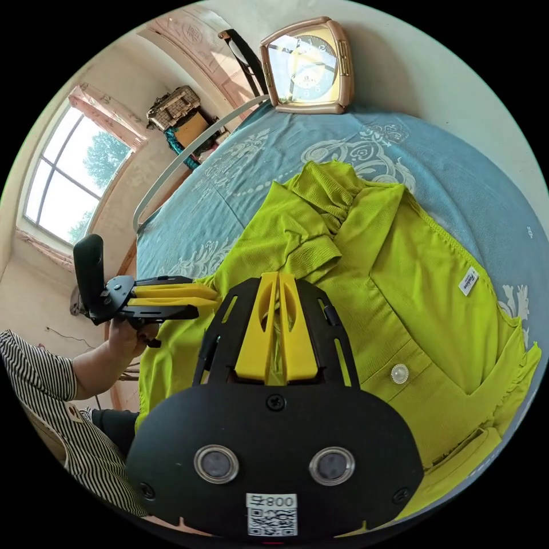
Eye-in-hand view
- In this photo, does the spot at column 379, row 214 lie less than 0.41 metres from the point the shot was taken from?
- Yes
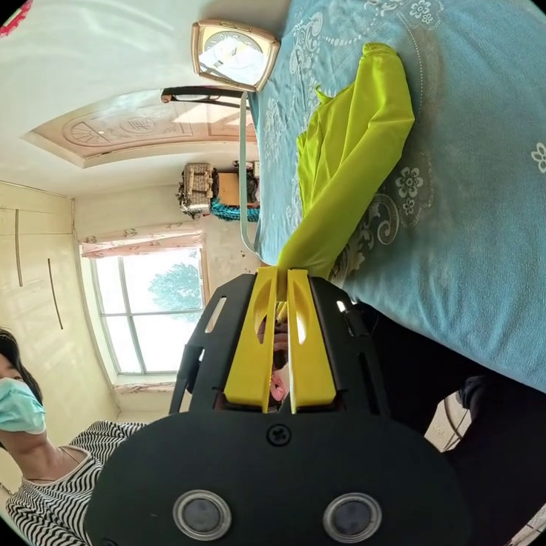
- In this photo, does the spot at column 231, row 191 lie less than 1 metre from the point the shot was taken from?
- No
